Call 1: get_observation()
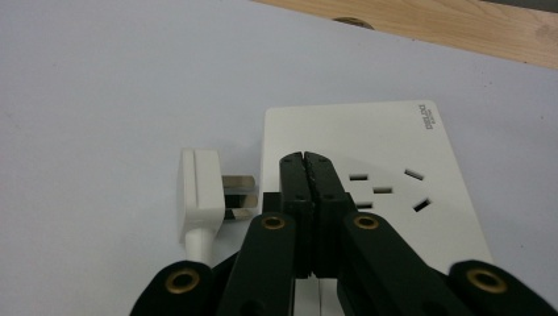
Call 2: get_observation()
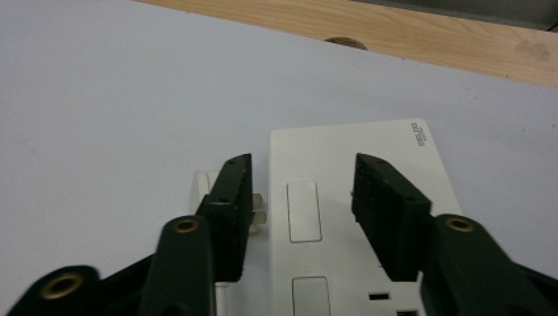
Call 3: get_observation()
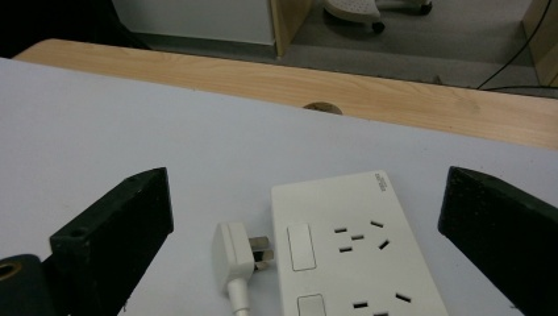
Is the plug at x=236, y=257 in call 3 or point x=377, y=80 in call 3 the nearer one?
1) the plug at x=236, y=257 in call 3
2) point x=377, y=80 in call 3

1) the plug at x=236, y=257 in call 3

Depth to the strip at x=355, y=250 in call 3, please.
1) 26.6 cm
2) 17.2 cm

2) 17.2 cm

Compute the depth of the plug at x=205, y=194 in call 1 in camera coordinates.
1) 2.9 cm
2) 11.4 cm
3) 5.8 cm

2) 11.4 cm

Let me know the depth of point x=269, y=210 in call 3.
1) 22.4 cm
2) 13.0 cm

1) 22.4 cm

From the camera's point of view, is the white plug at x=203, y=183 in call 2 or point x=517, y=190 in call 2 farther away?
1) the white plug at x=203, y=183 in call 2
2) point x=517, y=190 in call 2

2) point x=517, y=190 in call 2

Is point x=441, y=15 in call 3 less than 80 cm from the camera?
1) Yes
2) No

2) No

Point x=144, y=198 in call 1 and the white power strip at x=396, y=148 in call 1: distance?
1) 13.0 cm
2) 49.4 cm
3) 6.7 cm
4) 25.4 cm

1) 13.0 cm

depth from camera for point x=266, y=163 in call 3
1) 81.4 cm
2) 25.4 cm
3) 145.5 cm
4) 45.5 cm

2) 25.4 cm

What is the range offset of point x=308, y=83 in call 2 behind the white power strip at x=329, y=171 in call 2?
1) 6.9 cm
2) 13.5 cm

1) 6.9 cm

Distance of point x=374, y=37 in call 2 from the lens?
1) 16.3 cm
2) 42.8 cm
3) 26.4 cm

3) 26.4 cm

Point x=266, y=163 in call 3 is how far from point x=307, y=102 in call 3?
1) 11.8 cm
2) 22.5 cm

1) 11.8 cm

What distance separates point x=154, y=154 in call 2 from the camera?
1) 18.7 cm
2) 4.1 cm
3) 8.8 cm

1) 18.7 cm

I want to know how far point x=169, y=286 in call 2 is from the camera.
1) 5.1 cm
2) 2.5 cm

1) 5.1 cm

